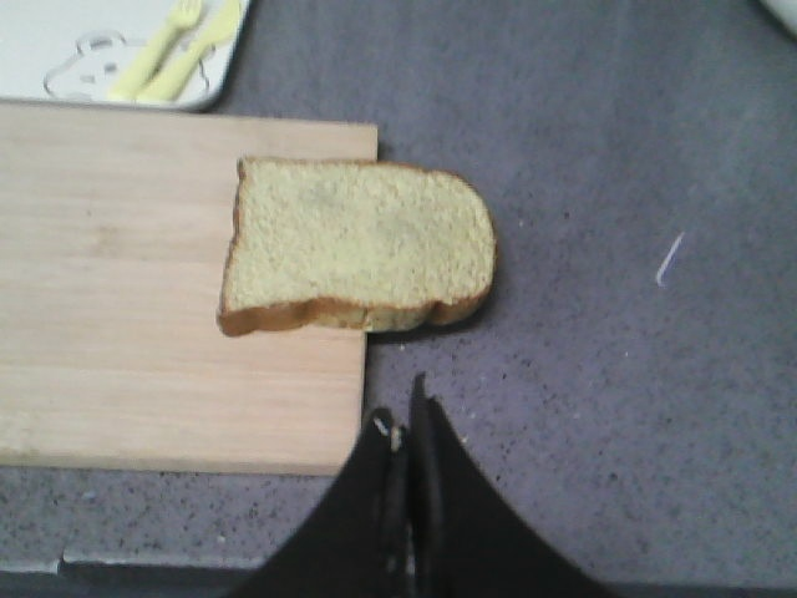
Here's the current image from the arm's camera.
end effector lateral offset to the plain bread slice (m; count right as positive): -0.026
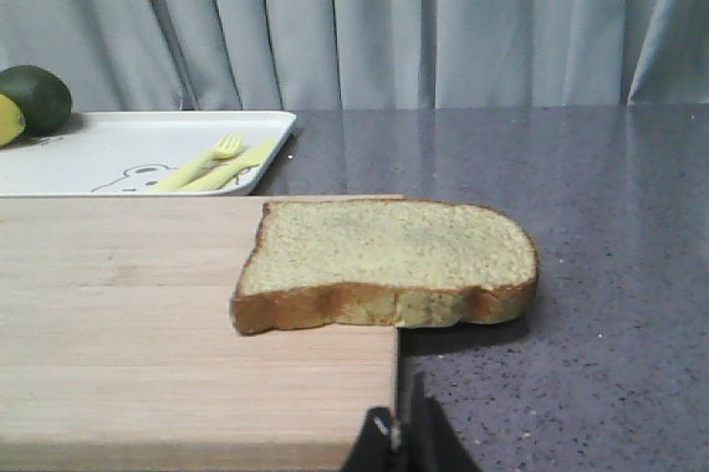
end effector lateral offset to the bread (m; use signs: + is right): -0.007
